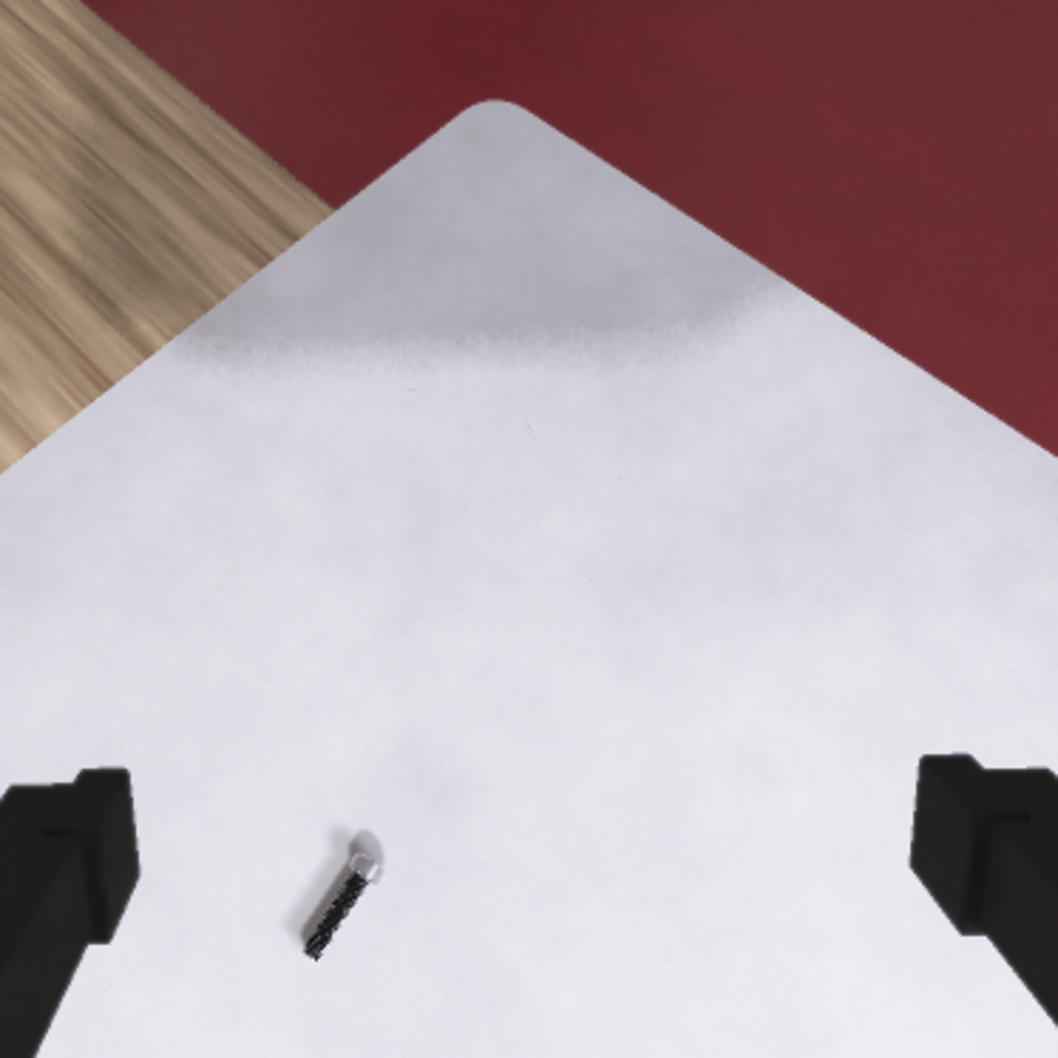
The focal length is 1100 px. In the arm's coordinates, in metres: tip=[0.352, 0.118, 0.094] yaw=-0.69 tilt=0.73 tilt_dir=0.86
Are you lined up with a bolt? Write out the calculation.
Bolt: at (344, 903)
Going straight down, the gripper lands at: (475, 937)
Offset right in the image ≈ -0.034 m
Offset up in the image ≈ 0.008 m
Image right, in the arm's axes = (cos(yaw), sin(yaw)) = (cos(-0.69), sin(-0.69)) = (0.771, -0.637)
Image up, in the arm's axes = (-sin(yaw), cos(yaw)) = (0.637, 0.771)
Move = offset right × image right + offset up × image up = -0.034 × (0.771, -0.637) + 0.008 × (0.637, 0.771) = (-0.021, 0.028) m
Target = tip + move = (0.352, 0.118) + (-0.021, 0.028) = (0.331, 0.146) m
Length of the move = √((-0.021)² + 0.028²) = 0.035 m
Lined up (within 0.02 m)? 0.035 ≥ 0.02, so no
